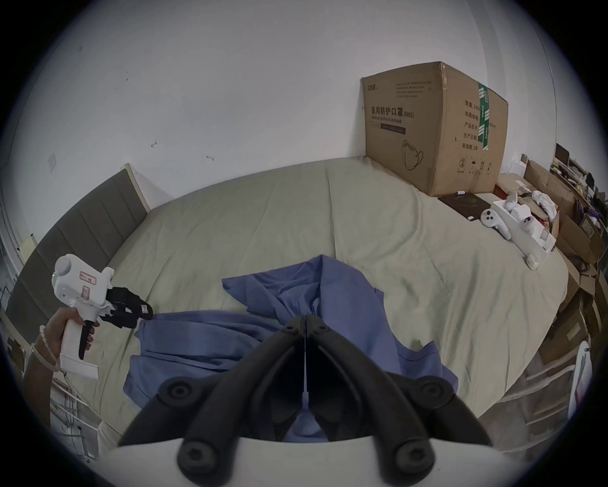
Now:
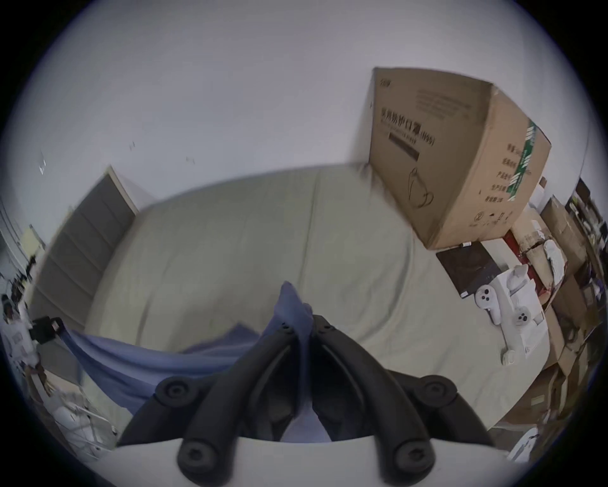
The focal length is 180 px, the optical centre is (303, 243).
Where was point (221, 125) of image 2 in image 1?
[242, 125]
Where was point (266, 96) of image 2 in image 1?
[280, 102]
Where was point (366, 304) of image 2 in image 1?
[394, 224]
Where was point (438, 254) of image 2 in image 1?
[439, 198]
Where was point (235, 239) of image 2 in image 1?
[265, 203]
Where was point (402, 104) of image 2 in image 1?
[387, 98]
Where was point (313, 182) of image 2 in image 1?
[323, 168]
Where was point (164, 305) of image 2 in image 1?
[191, 259]
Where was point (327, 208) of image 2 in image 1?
[341, 179]
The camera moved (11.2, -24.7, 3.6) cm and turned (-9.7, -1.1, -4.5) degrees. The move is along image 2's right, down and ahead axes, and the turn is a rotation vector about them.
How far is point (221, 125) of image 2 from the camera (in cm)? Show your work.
In image 1: (242, 125)
Lens distortion: too large to triangulate
Estimated depth ≈ 64.1 cm
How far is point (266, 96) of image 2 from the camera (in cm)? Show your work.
In image 1: (280, 102)
Lens distortion: too large to triangulate
Estimated depth ≈ 57.6 cm
